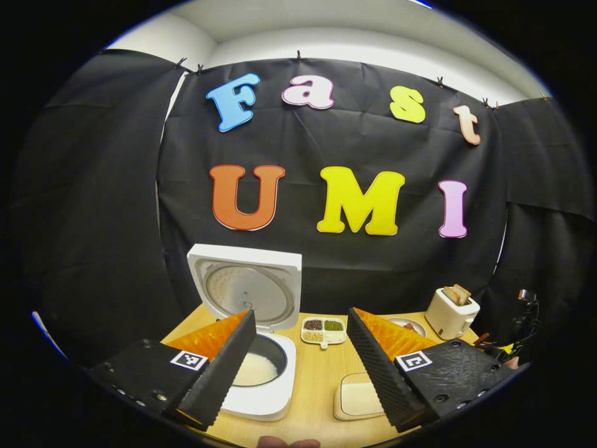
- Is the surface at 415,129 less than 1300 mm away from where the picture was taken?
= Yes.
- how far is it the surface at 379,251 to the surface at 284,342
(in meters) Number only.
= 0.551
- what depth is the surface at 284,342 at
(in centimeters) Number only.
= 37.3
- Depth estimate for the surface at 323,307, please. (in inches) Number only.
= 31.3
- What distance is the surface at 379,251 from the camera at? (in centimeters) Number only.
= 74.9
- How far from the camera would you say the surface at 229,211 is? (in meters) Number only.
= 0.780
